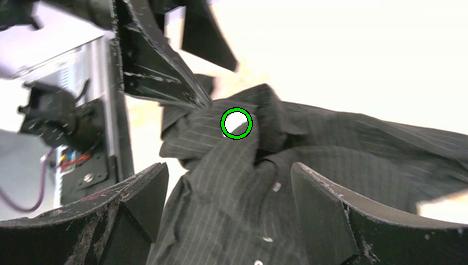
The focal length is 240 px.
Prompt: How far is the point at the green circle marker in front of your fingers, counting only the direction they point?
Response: 0.113 m

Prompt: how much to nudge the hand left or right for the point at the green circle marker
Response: 0.007 m right

